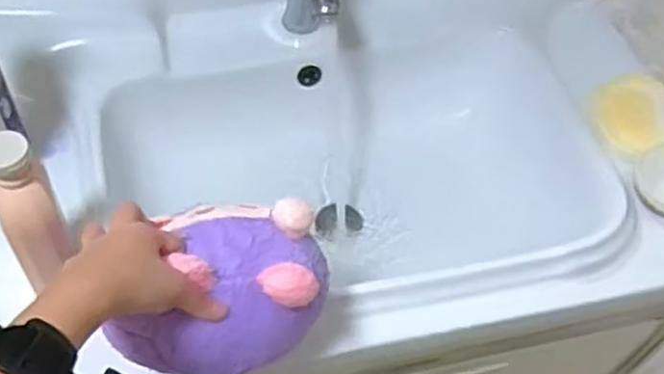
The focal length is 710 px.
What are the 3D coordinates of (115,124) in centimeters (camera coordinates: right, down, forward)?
(-23.4, -6.4, 75.7)

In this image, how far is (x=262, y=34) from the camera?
33.70 inches

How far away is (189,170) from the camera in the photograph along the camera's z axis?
818 millimetres

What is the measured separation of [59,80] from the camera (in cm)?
77.1

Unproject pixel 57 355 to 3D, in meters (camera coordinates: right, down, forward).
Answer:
(-0.140, 0.085, 0.342)

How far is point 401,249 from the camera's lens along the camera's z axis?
2.692 feet

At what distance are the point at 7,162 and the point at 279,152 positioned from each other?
39.4 cm

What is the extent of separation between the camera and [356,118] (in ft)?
2.894

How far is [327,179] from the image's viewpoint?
874 millimetres

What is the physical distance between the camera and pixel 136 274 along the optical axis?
0.418 m

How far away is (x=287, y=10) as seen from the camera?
852 mm

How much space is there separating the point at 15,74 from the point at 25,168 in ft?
0.918

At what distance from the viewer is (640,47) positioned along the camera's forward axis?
0.911 metres

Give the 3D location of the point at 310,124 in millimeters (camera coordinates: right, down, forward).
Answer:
(-30, -72, 872)
